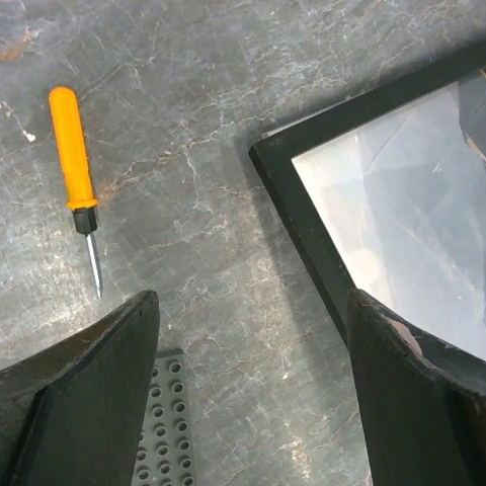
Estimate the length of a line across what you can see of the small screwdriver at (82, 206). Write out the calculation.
True size ~ 13.7 cm
Endpoints: (58, 86), (100, 297)
Size in the image = sqrt((100 - 58)**2 + (297 - 86)**2) = 215 px
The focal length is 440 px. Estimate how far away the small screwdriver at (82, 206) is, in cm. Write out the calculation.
Distance = focal length * true size / size in the image = 440 * 13.7 / 215 = 28.0 cm
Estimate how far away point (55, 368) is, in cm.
8.3
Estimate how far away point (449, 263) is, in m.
0.359
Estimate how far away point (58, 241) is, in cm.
28.7
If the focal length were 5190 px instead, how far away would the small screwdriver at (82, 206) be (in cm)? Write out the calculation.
Distance = focal length * true size / size in the image = 5190 * 13.7 / 215 = 330.7 cm
